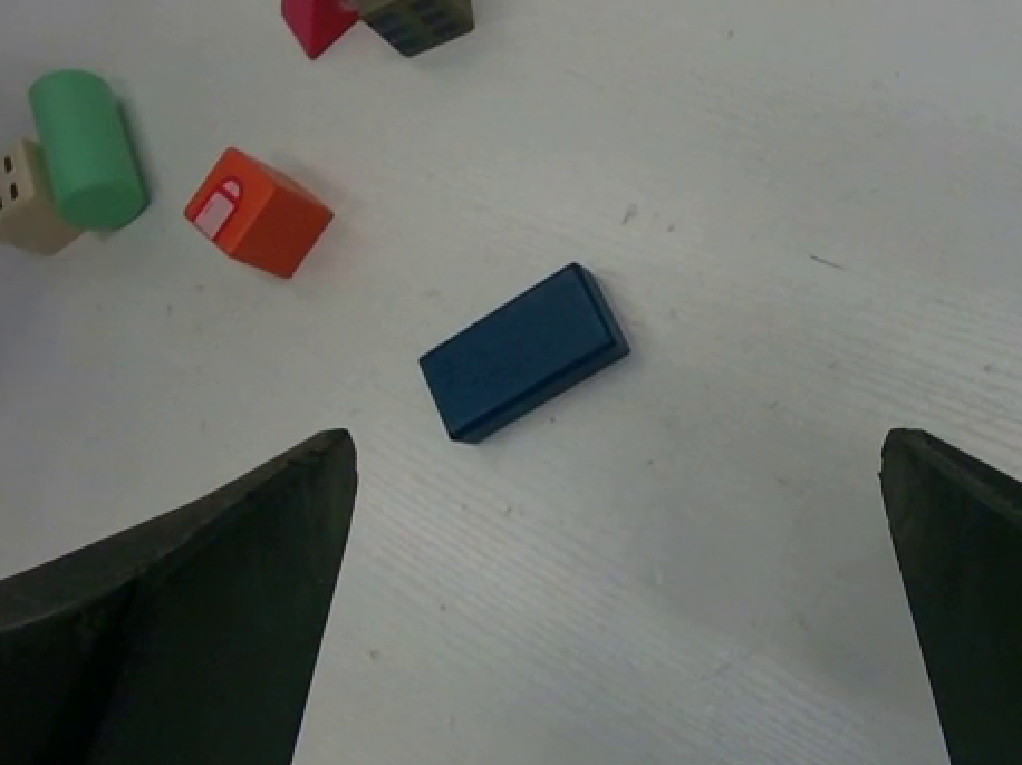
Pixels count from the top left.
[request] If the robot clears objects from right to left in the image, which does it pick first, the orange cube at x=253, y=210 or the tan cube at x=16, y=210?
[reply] The orange cube
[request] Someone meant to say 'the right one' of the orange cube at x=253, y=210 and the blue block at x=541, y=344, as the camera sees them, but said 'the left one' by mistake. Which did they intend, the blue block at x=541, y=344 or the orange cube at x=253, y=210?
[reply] The blue block
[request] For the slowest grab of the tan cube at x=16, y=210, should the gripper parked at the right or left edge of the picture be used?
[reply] Right
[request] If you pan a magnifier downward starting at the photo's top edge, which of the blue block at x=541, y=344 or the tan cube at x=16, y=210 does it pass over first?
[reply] The tan cube
